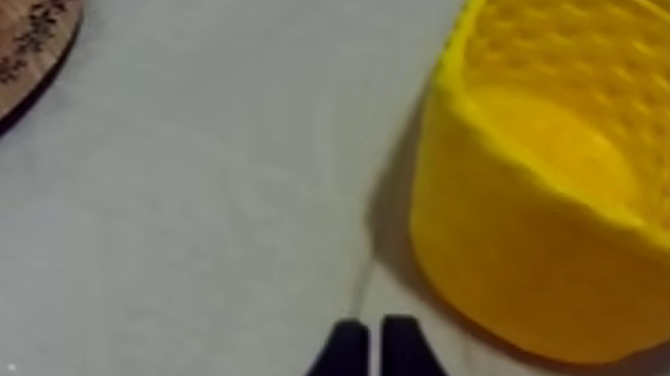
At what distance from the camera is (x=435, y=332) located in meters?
0.318

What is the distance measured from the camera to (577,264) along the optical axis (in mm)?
260

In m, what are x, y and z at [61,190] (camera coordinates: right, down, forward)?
(-0.129, 0.002, 0.321)

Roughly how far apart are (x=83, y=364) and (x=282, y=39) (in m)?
0.240

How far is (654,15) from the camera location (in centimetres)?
39.1

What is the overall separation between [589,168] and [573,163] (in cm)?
1.3

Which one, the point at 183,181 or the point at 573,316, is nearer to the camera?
the point at 573,316

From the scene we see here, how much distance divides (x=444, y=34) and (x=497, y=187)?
0.245m

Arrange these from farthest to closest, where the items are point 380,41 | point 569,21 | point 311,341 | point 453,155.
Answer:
point 380,41 → point 569,21 → point 311,341 → point 453,155

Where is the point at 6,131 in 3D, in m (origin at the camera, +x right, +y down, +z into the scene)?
(-0.167, -0.028, 0.335)

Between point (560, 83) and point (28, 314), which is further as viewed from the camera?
point (560, 83)

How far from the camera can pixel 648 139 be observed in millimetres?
421

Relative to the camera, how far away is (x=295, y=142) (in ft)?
1.234

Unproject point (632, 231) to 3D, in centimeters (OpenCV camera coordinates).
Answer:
(10.4, 1.6, 23.7)

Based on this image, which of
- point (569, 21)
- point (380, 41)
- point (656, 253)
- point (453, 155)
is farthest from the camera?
point (380, 41)

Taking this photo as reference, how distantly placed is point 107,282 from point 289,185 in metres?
0.105

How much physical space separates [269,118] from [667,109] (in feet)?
0.792

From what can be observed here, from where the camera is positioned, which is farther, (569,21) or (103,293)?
(569,21)

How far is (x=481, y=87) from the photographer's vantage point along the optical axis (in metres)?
0.437

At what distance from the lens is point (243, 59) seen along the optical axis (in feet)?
1.349

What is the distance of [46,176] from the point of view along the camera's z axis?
1.064ft

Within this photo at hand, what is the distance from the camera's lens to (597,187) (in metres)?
0.410

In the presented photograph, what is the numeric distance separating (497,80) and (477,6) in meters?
0.136
